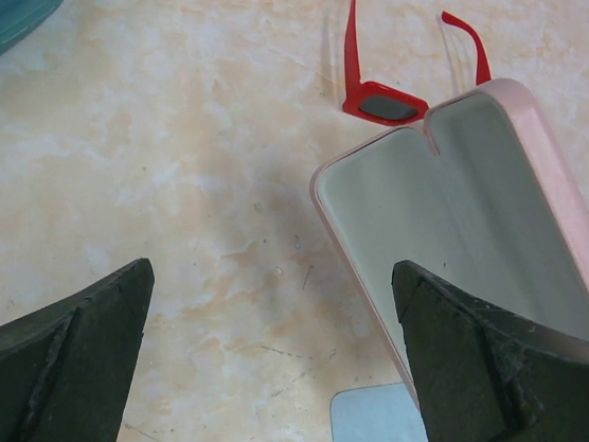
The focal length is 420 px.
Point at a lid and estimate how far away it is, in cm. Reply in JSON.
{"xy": [473, 198], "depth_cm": 19.7}
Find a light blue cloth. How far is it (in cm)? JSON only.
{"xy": [376, 423], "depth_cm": 28.3}
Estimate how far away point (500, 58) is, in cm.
45.6
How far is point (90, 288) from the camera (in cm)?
11.6
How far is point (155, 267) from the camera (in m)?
0.262
